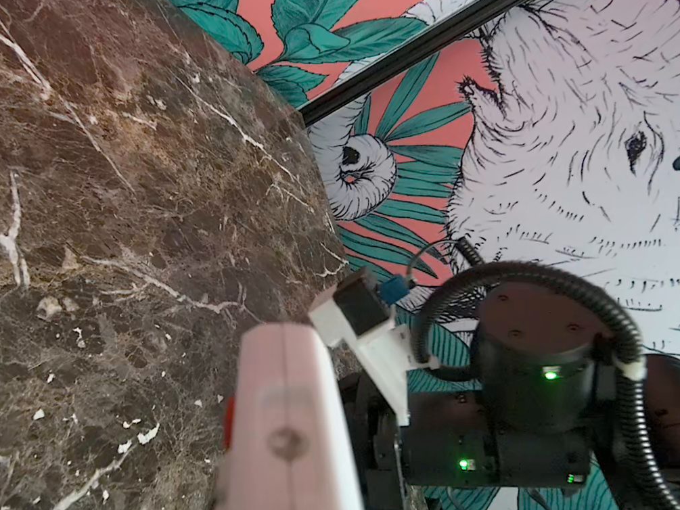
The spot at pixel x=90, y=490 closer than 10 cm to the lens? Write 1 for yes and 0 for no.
0
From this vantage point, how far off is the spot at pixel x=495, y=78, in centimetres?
86.1
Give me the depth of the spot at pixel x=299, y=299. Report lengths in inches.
23.2
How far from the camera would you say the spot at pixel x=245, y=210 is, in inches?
21.1
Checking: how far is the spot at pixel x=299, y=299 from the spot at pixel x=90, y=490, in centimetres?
36.6
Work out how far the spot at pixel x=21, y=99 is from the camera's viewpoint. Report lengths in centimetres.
28.4
